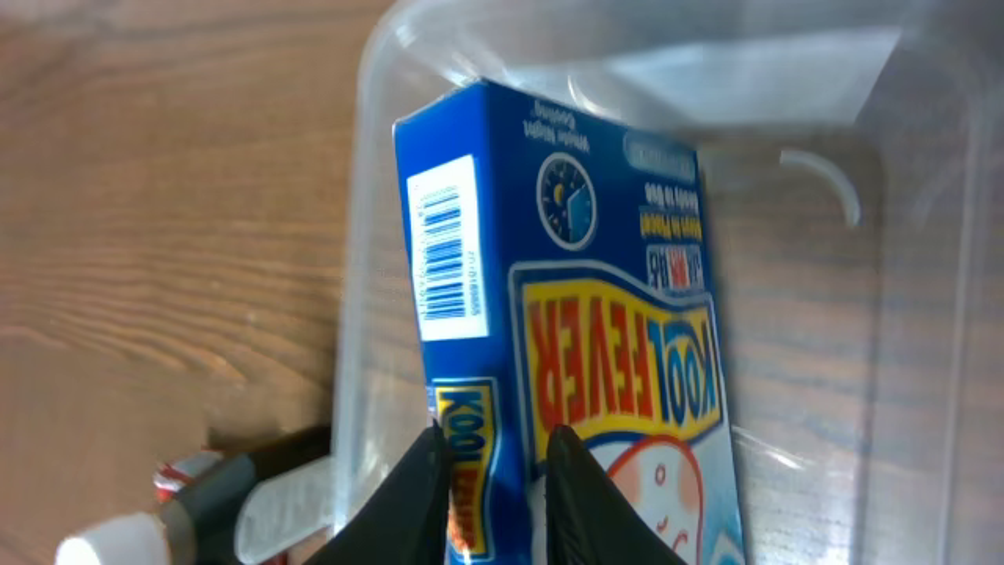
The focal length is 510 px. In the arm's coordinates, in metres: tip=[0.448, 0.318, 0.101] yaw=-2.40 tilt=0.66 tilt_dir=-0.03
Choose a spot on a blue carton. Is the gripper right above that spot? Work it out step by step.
Blue carton: pixel (552, 201)
Where the gripper would land: (496, 467)
Gap right in the image ≈ 0.007 m
Gap up in the image ≈ 0.051 m
Image right, in the arm's axes = (cos(yaw), sin(yaw)) = (cos(-2.40), sin(-2.40)) = (-0.737, -0.675)
Image up, in the arm's axes = (-sin(yaw), cos(yaw)) = (0.675, -0.737)
Move = gap right · image right + gap up · image up = 0.007 · (-0.737, -0.675) + 0.051 · (0.675, -0.737) = (0.029, -0.042) m
Target = tip + move = (0.448, 0.318) + (0.029, -0.042) = (0.477, 0.276) m
Length of the move = √(0.029² + (-0.042)²) = 0.051 m
Lined up (within 0.02 m)? 0.051 ≥ 0.02, so no
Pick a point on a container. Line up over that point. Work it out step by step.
Container: pixel (832, 99)
Where the gripper would land: (496, 467)
Gap right in the image ≈ 0.061 m
Gap up in the image ≈ 0.095 m
Image right, in the arm's axes = (cos(yaw), sin(yaw)) = (cos(-2.40), sin(-2.40)) = (-0.737, -0.675)
Image up, in the arm's axes = (-sin(yaw), cos(yaw)) = (0.675, -0.737)
Move = gap right · image right + gap up · image up = 0.061 · (-0.737, -0.675) + 0.095 · (0.675, -0.737) = (0.019, -0.111) m
Target = tip + move = (0.448, 0.318) + (0.019, -0.111) = (0.467, 0.207) m
Length of the move = √(0.019² + (-0.111)²) = 0.113 m
Lined up already (within 0.02 m)? 0.113 ≥ 0.02, so no
